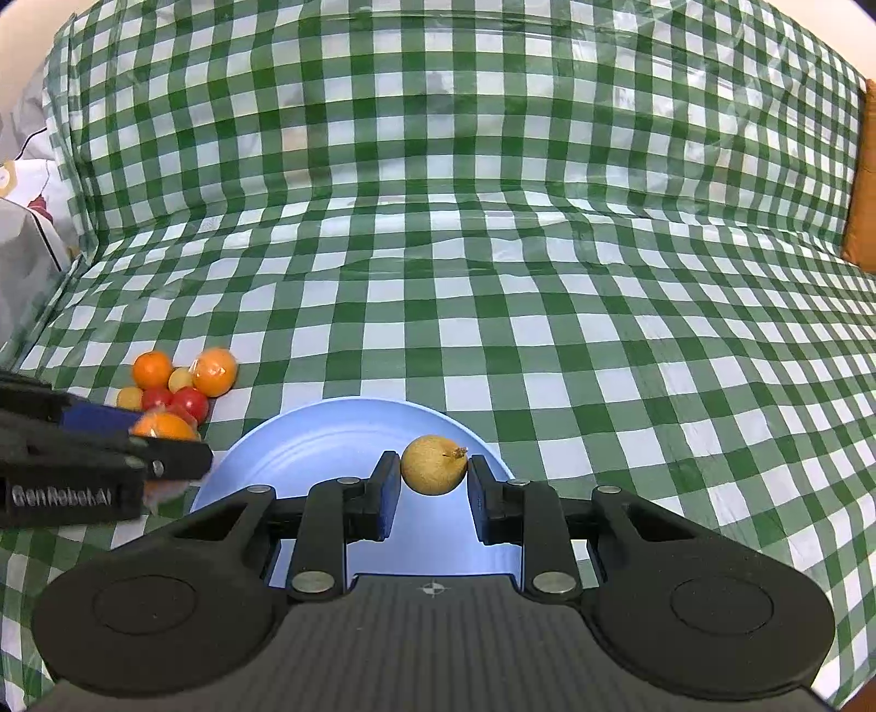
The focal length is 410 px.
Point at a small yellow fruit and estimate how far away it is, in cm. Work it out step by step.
Position in the image: (433, 460)
Opposite edges: (429, 494), (437, 435)
Apparent size = sqrt((437 - 429)**2 + (494 - 435)**2) = 60 px
Actual size ~ 2.2 cm
Depth = focal length * actual size / apparent size = 410 * 2.2 / 60 = 15.0 cm
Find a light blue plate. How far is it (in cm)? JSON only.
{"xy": [329, 438], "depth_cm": 26.0}
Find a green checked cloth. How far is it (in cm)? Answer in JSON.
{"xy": [564, 226], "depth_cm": 42.4}
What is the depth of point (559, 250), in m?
0.414
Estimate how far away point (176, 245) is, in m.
0.434
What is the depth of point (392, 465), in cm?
12.7
